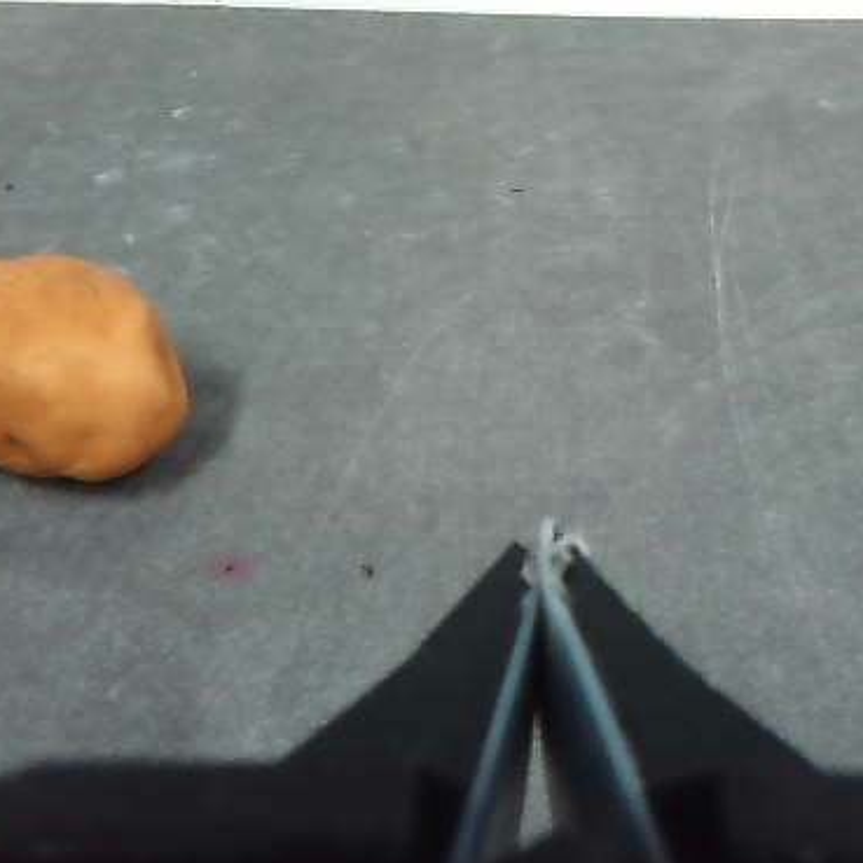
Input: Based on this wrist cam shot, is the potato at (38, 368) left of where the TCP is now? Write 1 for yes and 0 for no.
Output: 1
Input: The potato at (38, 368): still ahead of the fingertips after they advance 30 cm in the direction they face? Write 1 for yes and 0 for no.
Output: 0
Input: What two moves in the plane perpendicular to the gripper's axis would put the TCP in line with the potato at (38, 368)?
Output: left by 13.6 cm, then down by 3.1 cm
